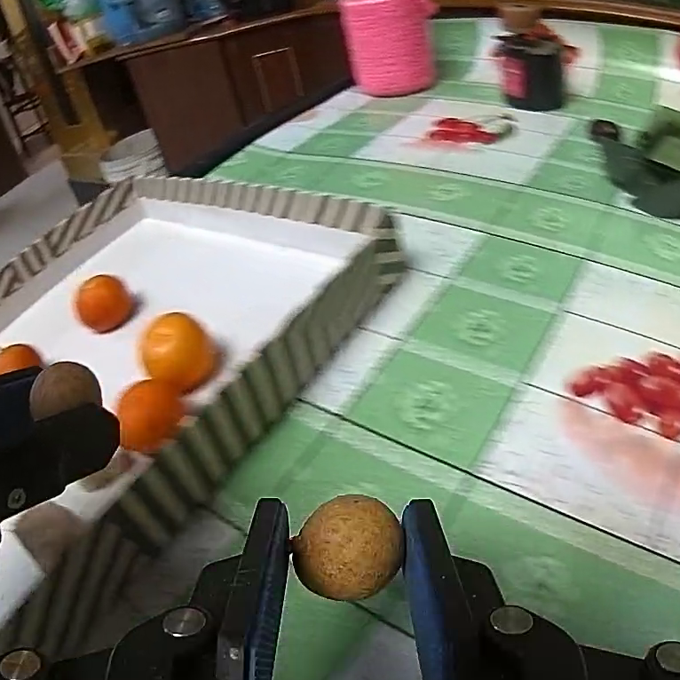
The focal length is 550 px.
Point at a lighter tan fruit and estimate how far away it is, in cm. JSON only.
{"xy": [349, 548], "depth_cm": 11.0}
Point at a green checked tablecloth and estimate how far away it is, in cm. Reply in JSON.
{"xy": [597, 548], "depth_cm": 15.7}
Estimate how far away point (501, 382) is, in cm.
21.2
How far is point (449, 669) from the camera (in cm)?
7.1
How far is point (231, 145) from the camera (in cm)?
43.1
